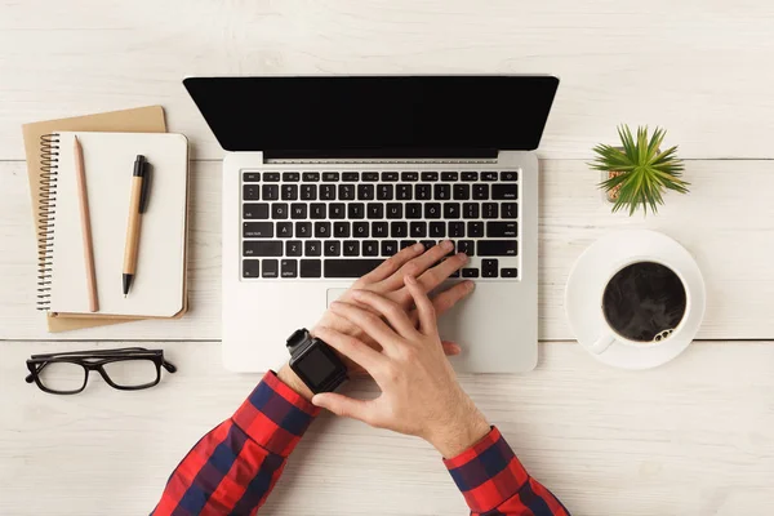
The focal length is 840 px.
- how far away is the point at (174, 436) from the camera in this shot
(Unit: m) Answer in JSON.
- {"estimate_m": 0.854}
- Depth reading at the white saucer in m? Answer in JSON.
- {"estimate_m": 0.827}
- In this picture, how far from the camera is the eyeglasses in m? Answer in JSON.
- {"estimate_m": 0.848}
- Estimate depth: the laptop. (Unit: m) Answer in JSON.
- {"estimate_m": 0.833}
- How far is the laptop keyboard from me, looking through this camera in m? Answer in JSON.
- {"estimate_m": 0.832}
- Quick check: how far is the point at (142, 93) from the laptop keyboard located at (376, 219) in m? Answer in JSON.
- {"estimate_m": 0.275}
